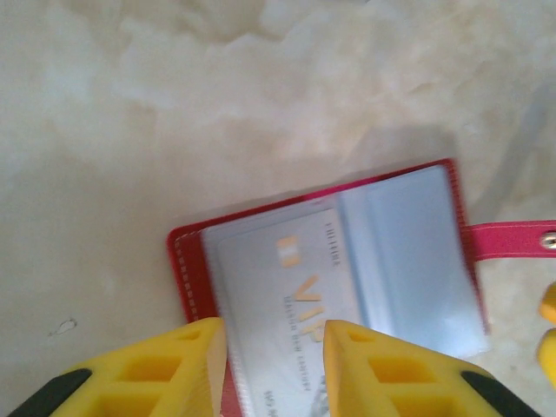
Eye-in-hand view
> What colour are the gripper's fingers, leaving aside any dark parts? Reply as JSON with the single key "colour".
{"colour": "yellow"}
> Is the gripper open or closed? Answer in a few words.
Open
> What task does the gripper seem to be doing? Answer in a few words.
Reaching for the card holder
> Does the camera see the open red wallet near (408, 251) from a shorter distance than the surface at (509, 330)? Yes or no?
yes
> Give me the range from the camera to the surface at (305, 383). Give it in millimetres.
roughly 132 millimeters
